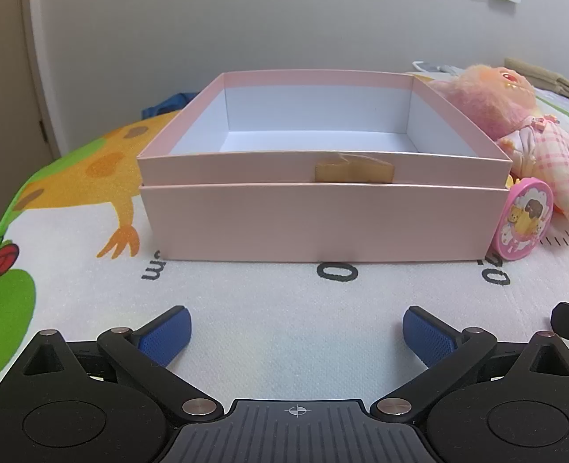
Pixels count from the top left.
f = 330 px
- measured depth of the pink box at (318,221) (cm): 18.4
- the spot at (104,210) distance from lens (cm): 26.2
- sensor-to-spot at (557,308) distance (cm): 12.7
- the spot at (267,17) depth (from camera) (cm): 99.3
